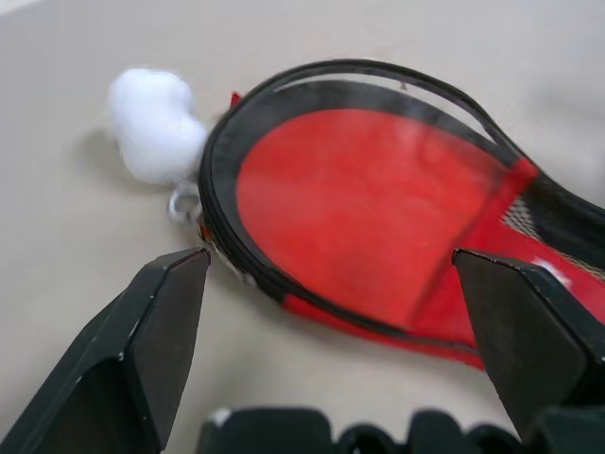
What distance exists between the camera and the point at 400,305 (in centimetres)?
16.2

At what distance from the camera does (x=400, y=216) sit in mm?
193

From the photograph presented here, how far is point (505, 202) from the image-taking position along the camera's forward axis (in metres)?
0.20

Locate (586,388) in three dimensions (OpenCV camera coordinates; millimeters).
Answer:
(46, 26, 60)

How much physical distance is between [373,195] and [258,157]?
64 millimetres

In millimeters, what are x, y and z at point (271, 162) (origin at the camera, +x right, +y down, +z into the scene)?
(-16, -35, 194)

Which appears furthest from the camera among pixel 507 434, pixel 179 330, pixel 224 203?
pixel 224 203

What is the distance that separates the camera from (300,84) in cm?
22.3

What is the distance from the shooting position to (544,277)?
2.94 inches

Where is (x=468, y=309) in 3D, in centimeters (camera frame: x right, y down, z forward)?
(4.3, 2.1, 9.7)

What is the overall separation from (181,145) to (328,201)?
0.08 m

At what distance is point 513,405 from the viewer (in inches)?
2.94

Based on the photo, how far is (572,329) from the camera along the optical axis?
0.06 meters

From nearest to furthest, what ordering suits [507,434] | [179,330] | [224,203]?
[507,434] < [179,330] < [224,203]

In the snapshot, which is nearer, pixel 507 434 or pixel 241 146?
pixel 507 434

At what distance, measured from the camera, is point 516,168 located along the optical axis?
21.4 centimetres

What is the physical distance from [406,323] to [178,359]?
11.0 centimetres

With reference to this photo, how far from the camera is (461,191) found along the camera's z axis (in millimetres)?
206

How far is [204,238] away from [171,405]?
12.2cm

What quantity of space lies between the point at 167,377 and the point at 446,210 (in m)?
0.17

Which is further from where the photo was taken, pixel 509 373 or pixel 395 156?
pixel 395 156

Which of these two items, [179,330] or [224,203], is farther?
[224,203]

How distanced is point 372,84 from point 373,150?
53 millimetres
